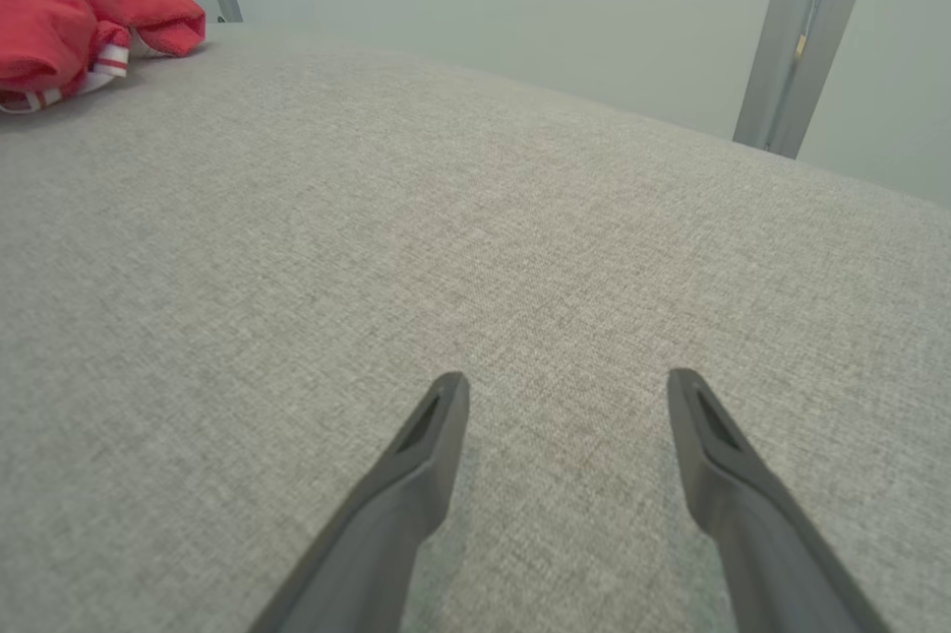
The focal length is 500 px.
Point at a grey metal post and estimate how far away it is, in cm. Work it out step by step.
Position in the image: (792, 62)
Edges: (756, 49), (828, 71)
Apparent span = √((828 − 756)² + (71 − 49)²) = 75 px
Real span ≈ 7.2 cm
Depth = focal length × real span ÷ apparent span = 500 × 7.2 ÷ 75 = 48.0 cm
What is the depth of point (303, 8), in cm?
82.1
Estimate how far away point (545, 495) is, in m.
0.110
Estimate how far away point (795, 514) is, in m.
0.073
